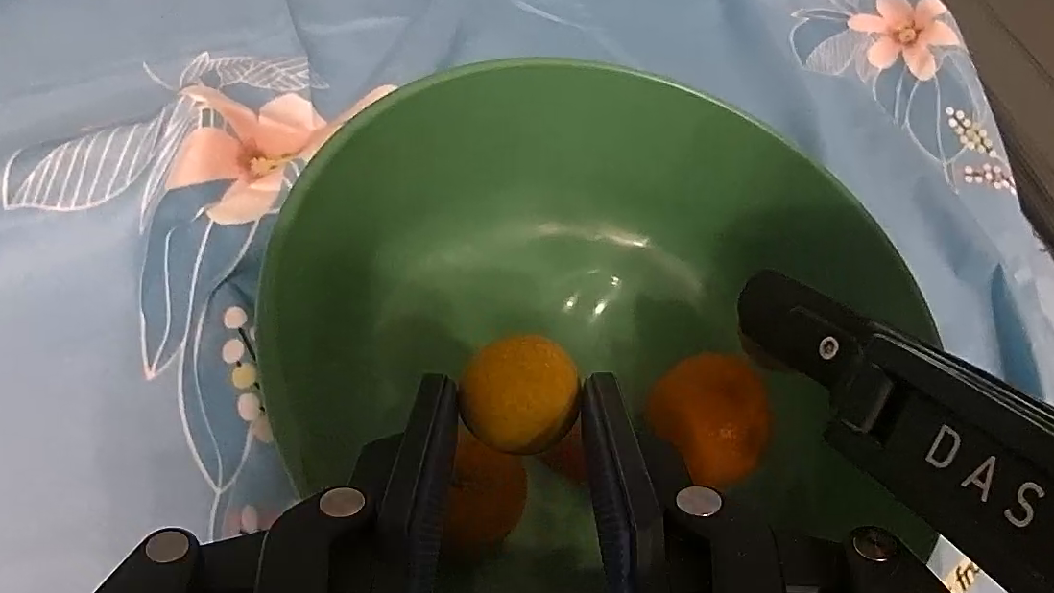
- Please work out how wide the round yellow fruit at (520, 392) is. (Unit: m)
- 0.023 metres
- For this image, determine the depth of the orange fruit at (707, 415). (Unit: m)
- 0.172 metres
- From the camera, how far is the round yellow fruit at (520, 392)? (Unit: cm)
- 11.2 centimetres
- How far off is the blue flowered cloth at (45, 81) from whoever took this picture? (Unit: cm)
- 24.1 centimetres
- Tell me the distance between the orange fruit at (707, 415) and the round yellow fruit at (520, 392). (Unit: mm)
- 87 millimetres
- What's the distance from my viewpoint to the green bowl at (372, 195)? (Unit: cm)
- 18.1 centimetres
